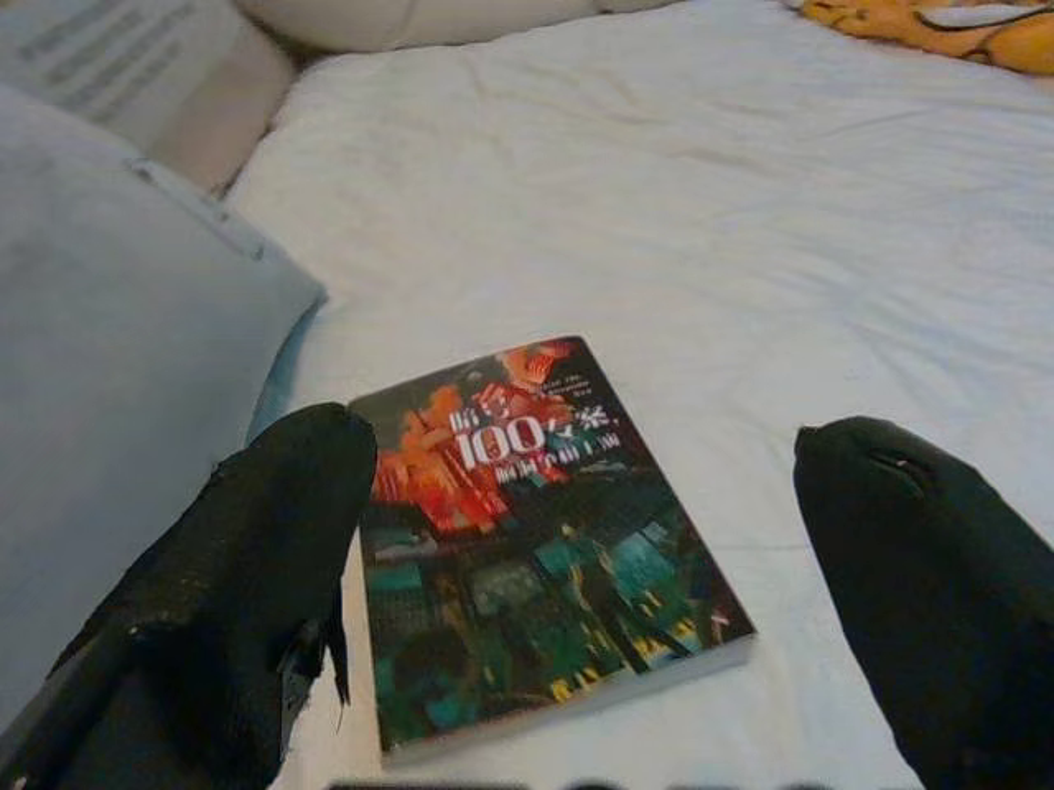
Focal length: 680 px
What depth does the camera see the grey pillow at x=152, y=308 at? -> about 30.1 cm
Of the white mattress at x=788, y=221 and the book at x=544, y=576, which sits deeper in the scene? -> the white mattress
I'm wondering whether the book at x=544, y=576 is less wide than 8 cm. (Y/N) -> N
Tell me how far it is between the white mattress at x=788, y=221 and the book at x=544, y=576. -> about 37.4 cm
